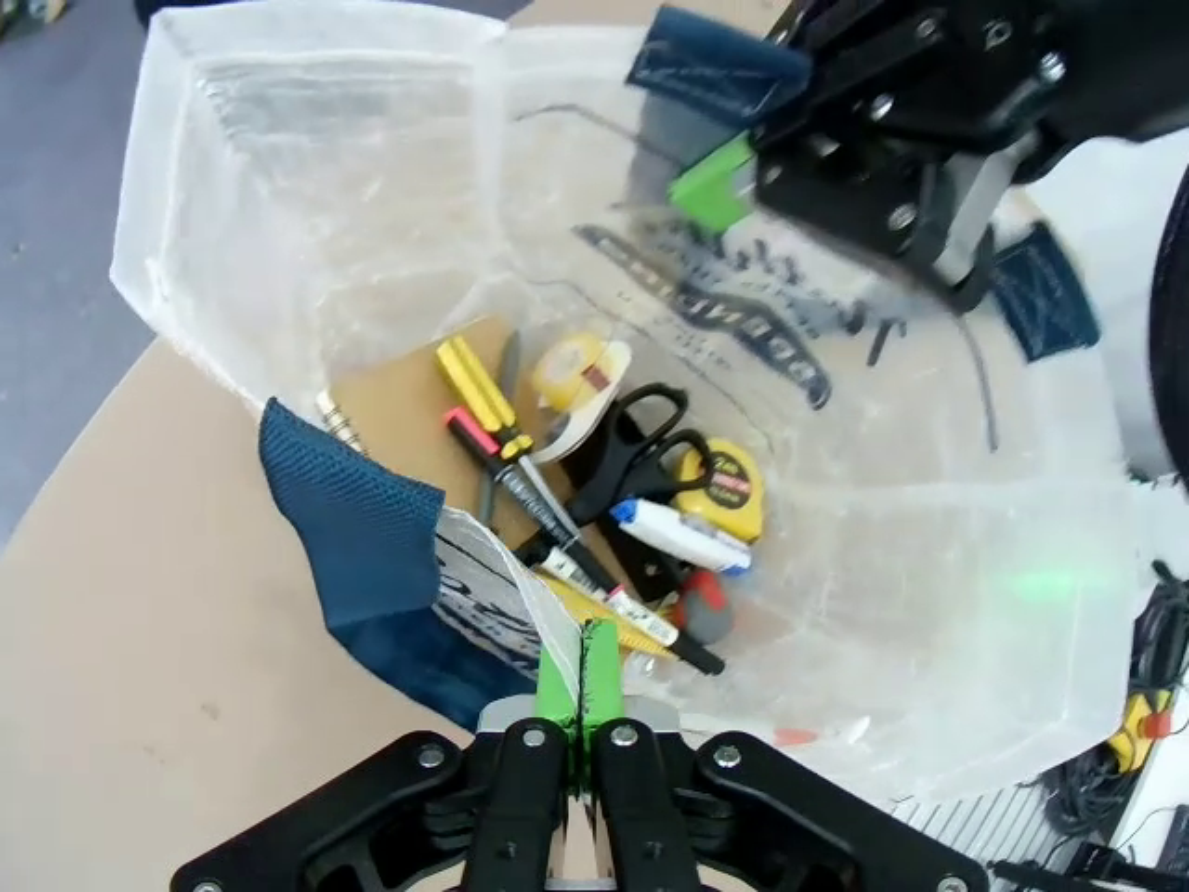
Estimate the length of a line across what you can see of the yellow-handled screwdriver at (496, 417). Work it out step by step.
Actual size ≈ 12.3 cm
Opposite edges: (445, 340), (577, 538)
Size in pixels = √((577 − 445)² + (538 − 340)²) = 238 px
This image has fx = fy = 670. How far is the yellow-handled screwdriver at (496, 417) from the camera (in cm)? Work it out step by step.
Depth = focal length × actual size ÷ size in pixels = 670 × 12.3 ÷ 238 = 34.6 cm
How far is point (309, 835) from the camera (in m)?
0.074
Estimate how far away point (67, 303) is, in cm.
115.4
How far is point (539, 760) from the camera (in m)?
0.094
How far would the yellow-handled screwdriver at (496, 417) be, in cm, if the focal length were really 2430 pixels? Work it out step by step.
Depth = focal length × actual size ÷ size in pixels = 2430 × 12.3 ÷ 238 = 125.6 cm
